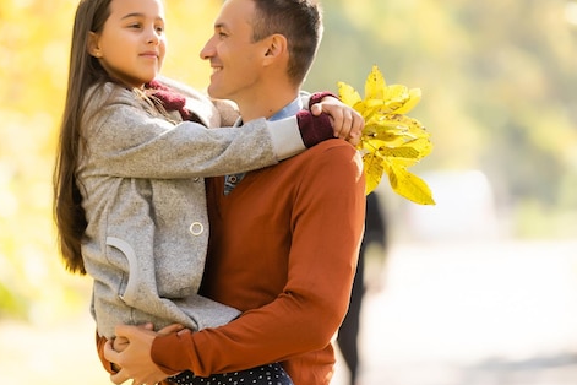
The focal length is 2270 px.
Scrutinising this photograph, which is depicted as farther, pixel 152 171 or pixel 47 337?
pixel 47 337

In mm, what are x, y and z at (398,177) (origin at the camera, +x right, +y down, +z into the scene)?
(288, -40, 5944)

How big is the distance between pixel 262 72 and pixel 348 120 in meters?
0.41

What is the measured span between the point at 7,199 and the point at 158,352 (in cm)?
1981

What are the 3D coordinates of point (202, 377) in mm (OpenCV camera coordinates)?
(-208, 446, 5512)

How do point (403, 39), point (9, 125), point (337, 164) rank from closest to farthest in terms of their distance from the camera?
point (337, 164)
point (9, 125)
point (403, 39)

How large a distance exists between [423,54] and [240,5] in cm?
6640

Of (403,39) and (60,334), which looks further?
(403,39)

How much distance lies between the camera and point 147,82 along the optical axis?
6204 mm

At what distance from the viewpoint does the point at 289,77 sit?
6.01 m

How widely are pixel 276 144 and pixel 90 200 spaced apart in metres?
0.54

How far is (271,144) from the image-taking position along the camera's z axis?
555 cm

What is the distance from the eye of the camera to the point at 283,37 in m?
5.90

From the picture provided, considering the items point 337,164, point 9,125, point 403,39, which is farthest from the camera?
point 403,39

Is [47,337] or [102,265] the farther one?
[47,337]

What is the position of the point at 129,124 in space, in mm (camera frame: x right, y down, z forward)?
(-399, -170, 5706)

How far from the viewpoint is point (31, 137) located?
82.2 ft

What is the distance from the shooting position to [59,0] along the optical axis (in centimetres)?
1938

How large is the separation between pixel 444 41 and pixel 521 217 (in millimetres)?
6184

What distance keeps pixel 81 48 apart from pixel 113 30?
0.36 feet

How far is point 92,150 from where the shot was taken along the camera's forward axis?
19.0ft

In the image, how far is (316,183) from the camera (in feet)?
17.7

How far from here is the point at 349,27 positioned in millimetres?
66412
